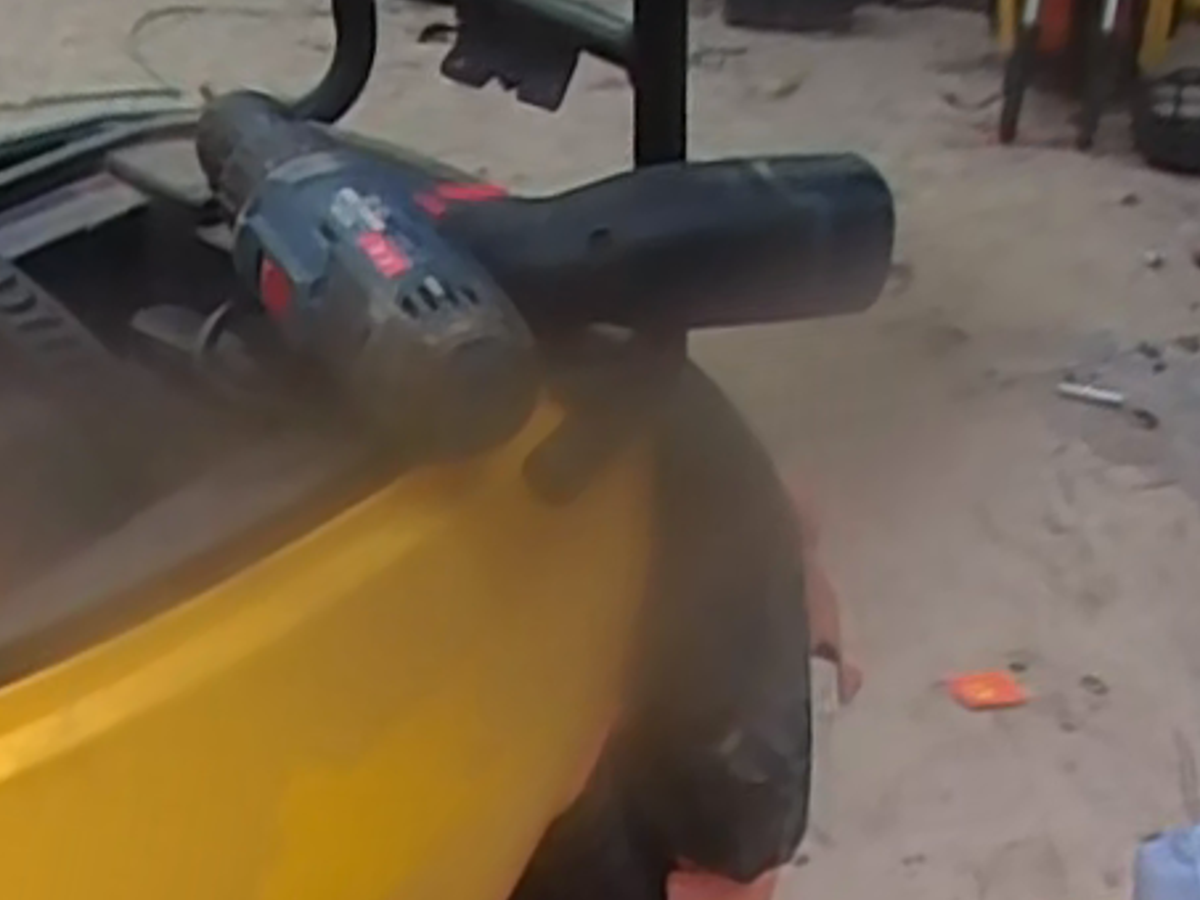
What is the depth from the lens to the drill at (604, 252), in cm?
50.0
